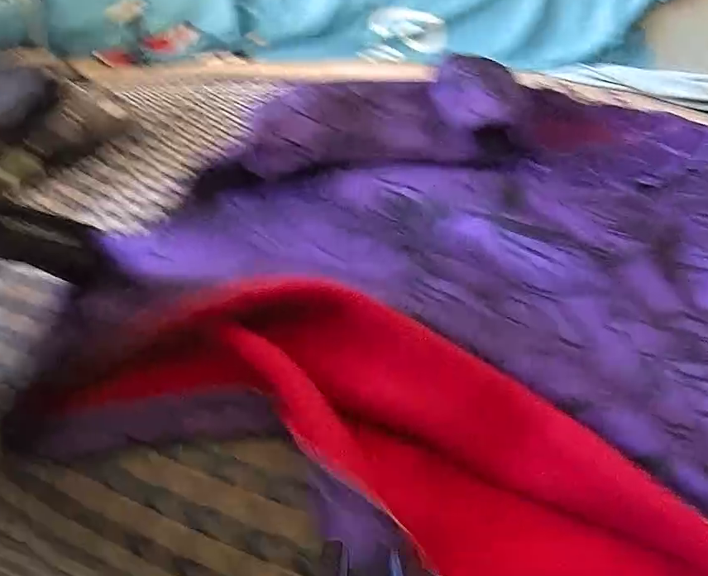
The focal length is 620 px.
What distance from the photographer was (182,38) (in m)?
0.736

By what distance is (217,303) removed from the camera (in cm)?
23.6

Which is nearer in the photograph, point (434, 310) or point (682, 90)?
point (434, 310)

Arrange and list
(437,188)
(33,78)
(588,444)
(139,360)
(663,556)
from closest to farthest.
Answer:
(663,556) → (588,444) → (139,360) → (437,188) → (33,78)

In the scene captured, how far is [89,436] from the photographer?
24.0cm

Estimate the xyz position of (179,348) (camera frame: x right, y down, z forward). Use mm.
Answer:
(-70, 22, 240)

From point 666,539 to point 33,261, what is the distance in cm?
27.3

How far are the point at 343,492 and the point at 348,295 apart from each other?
75mm

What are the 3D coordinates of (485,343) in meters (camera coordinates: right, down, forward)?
(0.055, 0.023, 0.257)

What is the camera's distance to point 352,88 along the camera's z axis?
1.620 ft

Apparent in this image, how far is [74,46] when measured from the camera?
803 mm

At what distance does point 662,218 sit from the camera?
13.85 inches

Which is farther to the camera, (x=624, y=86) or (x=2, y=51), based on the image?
(x=2, y=51)

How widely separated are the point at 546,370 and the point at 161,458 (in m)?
0.159

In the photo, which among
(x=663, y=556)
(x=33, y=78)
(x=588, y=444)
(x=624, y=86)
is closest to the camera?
(x=663, y=556)

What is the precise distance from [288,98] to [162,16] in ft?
1.375

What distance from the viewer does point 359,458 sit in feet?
0.677

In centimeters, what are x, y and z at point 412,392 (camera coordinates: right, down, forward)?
(2.1, 3.8, 22.3)

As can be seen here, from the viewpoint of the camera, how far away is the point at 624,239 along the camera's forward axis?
13.11 inches

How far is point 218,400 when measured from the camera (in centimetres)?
23.6

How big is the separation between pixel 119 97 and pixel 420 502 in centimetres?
62.8

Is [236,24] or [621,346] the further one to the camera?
[236,24]

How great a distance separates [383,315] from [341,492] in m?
0.069
